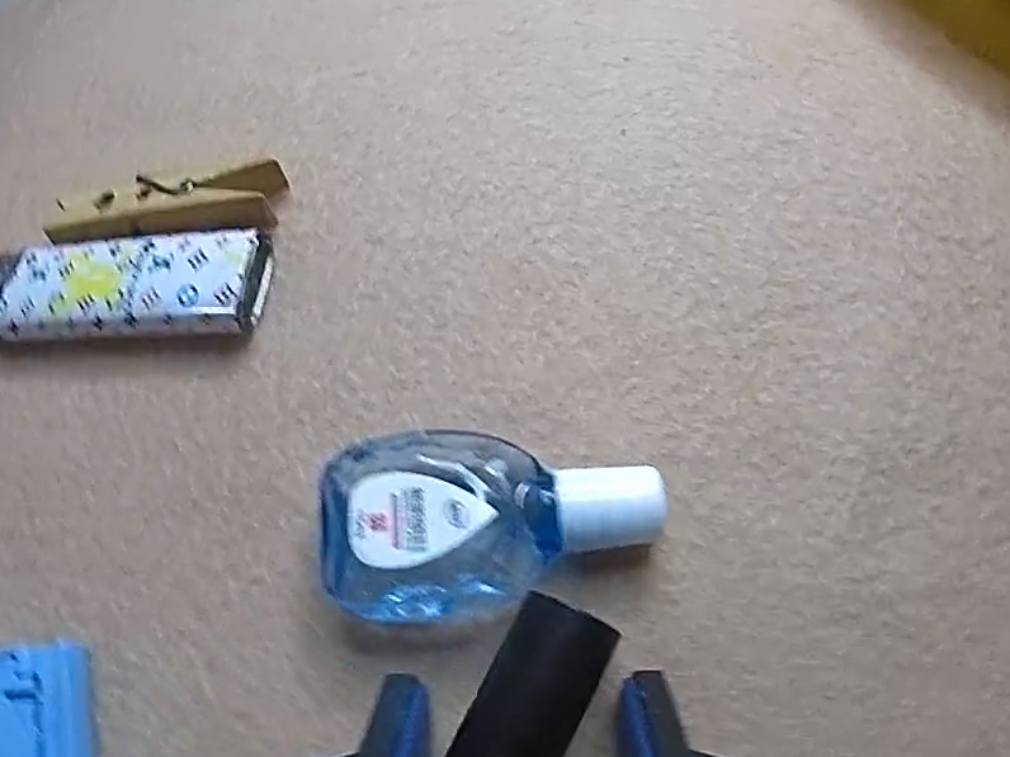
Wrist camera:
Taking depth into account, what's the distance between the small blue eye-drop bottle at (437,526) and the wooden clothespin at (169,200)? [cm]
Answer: Taking depth into account, the small blue eye-drop bottle at (437,526) and the wooden clothespin at (169,200) are 9.8 centimetres apart.
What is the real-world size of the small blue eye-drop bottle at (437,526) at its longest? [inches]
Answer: Measured end to end, the small blue eye-drop bottle at (437,526) is approximately 2.2 inches.
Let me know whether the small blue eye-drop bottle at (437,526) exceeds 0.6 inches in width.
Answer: yes
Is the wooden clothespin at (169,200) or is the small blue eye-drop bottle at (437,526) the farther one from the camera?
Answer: Of the wooden clothespin at (169,200) and the small blue eye-drop bottle at (437,526), the one with the larger depth is the wooden clothespin.
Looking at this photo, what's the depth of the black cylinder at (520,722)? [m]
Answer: The range from the camera to the black cylinder at (520,722) is 0.116 metres.
